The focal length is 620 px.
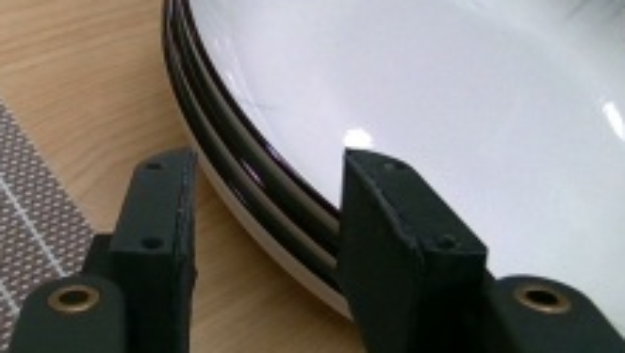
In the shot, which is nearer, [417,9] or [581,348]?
[581,348]

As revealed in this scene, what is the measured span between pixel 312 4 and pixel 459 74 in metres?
0.053

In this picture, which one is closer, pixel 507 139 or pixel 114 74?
pixel 114 74

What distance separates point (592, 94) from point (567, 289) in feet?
0.543

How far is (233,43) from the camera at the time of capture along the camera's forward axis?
166 mm

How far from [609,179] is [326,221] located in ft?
0.427

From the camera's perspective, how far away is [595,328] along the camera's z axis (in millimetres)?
68

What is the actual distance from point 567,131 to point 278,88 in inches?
3.82

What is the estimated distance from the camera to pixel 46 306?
0.063 m

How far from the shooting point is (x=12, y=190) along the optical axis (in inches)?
5.50

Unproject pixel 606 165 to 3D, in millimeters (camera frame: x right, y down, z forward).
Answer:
(88, -4, 203)

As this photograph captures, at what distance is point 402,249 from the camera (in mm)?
77

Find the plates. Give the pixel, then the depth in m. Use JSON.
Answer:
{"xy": [493, 69], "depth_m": 0.215}

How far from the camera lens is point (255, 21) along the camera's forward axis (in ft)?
0.580

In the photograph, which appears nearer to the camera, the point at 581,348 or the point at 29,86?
the point at 581,348

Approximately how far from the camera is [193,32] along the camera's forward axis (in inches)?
4.50

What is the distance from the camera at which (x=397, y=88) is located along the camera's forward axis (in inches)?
7.63

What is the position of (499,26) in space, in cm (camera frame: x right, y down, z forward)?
(6.4, -5.3, 22.8)
